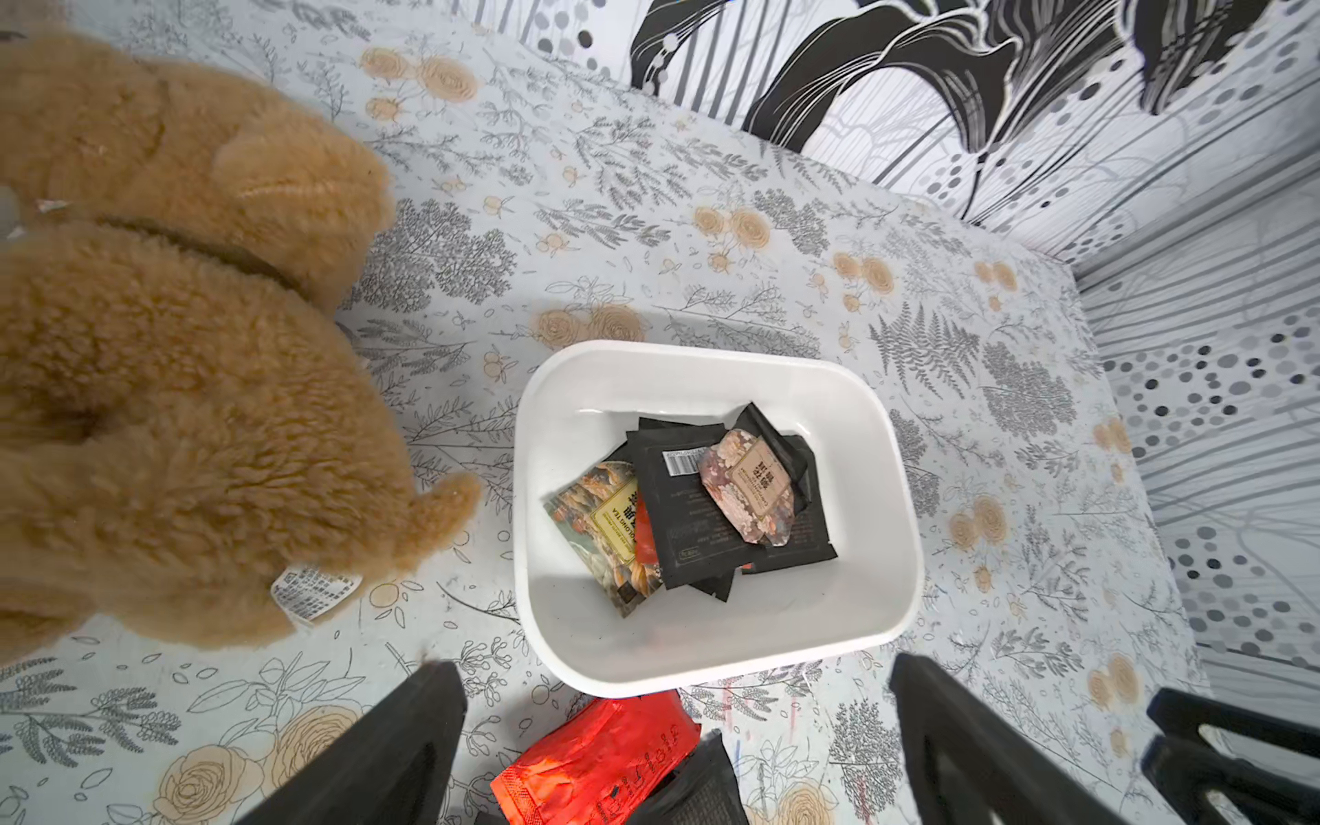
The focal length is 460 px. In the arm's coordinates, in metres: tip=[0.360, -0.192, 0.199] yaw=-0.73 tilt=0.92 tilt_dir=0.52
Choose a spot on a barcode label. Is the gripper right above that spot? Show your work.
Barcode label: at (680, 459)
Where the gripper would land: (558, 647)
Error right in the image ≈ 0.076 m
Error up in the image ≈ 0.098 m
Image right, in the arm's axes = (cos(yaw), sin(yaw)) = (cos(-0.73), sin(-0.73)) = (0.745, -0.667)
Image up, in the arm's axes = (-sin(yaw), cos(yaw)) = (0.667, 0.745)
Move = error right × image right + error up × image up = 0.076 × (0.745, -0.667) + 0.098 × (0.667, 0.745) = (0.122, 0.022) m
Target = tip + move = (0.360, -0.192) + (0.122, 0.022) = (0.482, -0.170) m
Distance to move = √(0.122² + 0.022²) = 0.124 m
Lined up (within 0.02 m)? 0.124 ≥ 0.02, so no
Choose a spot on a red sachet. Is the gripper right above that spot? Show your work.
Red sachet: at (593, 768)
Where the gripper would land: (558, 647)
Error right in the image ≈ 0.028 m
Error up in the image ≈ -0.052 m
Image right, in the arm's axes = (cos(yaw), sin(yaw)) = (cos(-0.73), sin(-0.73)) = (0.745, -0.667)
Image up, in the arm's axes = (-sin(yaw), cos(yaw)) = (0.667, 0.745)
Move = error right × image right + error up × image up = 0.028 × (0.745, -0.667) + (-0.052) × (0.667, 0.745) = (-0.014, -0.057) m
Target = tip + move = (0.360, -0.192) + (-0.014, -0.057) = (0.346, -0.249) m
Distance to move = √((-0.014)² + (-0.057)²) = 0.059 m
Lined up (within 0.02 m)? 0.059 ≥ 0.02, so no
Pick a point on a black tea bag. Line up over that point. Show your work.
Black tea bag: at (703, 548)
Where the gripper would land: (558, 647)
Error right in the image ≈ 0.089 m
Error up in the image ≈ 0.047 m
Image right, in the arm's axes = (cos(yaw), sin(yaw)) = (cos(-0.73), sin(-0.73)) = (0.745, -0.667)
Image up, in the arm's axes = (-sin(yaw), cos(yaw)) = (0.667, 0.745)
Move = error right × image right + error up × image up = 0.089 × (0.745, -0.667) + 0.047 × (0.667, 0.745) = (0.098, -0.024) m
Target = tip + move = (0.360, -0.192) + (0.098, -0.024) = (0.458, -0.216) m
Distance to move = √(0.098² + (-0.024)²) = 0.101 m
Already lined up (within 0.02 m)? 0.101 ≥ 0.02, so no
